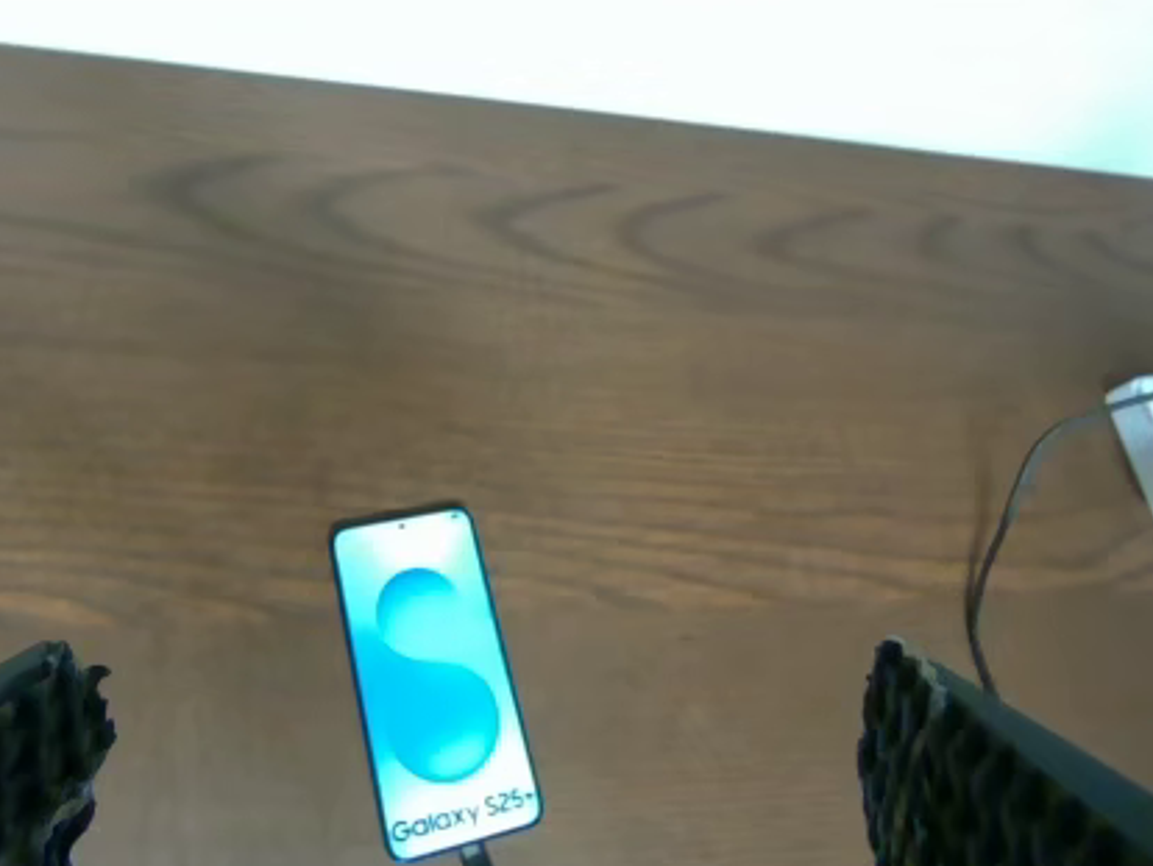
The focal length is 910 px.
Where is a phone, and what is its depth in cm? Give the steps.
Position in the image: (458, 789)
Edge pixels: (358, 694), (508, 664)
Size in the image = sqrt((508 - 358)^2 + (694 - 664)^2) = 153 px
Physical size: about 7.4 cm
Distance from the camera = focal length * physical size / size in the image = 910 * 7.4 / 153 = 44.0 cm
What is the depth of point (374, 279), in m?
0.54
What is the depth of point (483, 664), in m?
0.45
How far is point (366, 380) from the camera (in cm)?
50.9
